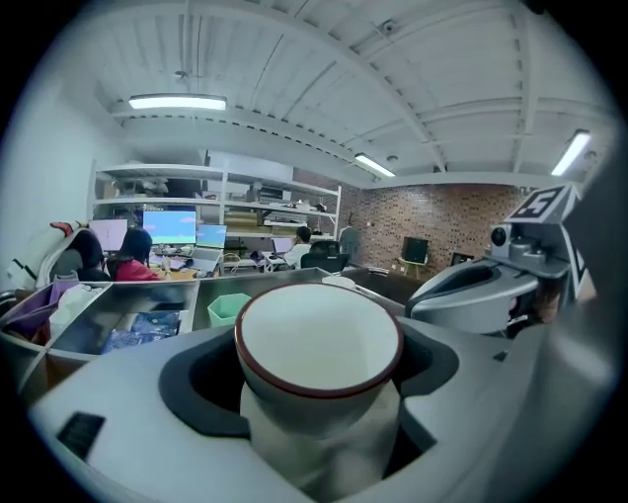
pixel of the green cup = (227, 306)
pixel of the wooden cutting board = not visible
direct distance the spot at pixel (346, 257)–the spot at pixel (412, 239) = 2.12 m
